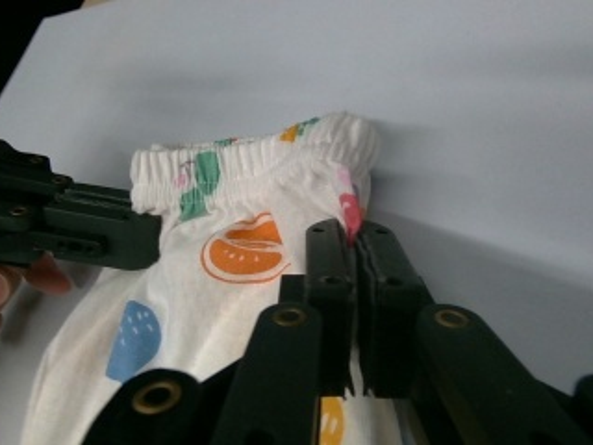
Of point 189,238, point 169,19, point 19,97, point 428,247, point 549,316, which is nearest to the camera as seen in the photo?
point 549,316

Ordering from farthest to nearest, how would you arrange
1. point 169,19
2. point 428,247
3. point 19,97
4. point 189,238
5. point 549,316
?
1. point 19,97
2. point 169,19
3. point 189,238
4. point 428,247
5. point 549,316

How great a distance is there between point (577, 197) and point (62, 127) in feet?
1.08

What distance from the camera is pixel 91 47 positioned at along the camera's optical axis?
33.3cm

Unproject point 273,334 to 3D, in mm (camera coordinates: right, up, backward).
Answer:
(-4, -18, -63)

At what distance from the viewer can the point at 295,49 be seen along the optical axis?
0.561 ft

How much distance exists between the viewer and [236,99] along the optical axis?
0.601 feet

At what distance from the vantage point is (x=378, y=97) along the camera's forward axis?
0.13m

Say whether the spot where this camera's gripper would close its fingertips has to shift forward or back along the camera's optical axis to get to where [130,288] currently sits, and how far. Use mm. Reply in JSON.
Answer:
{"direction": "forward", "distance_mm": 42}

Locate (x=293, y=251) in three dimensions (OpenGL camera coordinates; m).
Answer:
(-0.001, -0.008, -0.108)

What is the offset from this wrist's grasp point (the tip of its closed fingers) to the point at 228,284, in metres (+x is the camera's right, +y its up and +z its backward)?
(-0.030, -0.009, -0.001)

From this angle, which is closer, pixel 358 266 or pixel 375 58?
pixel 358 266

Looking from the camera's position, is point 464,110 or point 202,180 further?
point 202,180

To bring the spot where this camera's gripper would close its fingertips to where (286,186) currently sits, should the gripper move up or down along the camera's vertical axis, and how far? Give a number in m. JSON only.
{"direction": "up", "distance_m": 0.020}

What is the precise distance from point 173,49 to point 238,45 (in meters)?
0.06

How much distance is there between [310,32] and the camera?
169 millimetres

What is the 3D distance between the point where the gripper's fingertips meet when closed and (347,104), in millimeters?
58

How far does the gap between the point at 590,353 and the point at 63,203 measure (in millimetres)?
163

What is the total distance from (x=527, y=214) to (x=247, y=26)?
6.44 inches

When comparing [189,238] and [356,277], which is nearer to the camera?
[356,277]

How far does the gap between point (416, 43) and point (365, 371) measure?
10.8cm

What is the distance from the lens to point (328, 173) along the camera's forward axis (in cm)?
11.1

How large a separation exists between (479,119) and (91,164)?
0.735ft

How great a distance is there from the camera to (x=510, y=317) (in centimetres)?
8.8

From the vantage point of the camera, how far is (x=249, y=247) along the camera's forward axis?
0.387 feet

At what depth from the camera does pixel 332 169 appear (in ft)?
0.36

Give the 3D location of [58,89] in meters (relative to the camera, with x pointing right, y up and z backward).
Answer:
(-0.203, 0.113, -0.344)
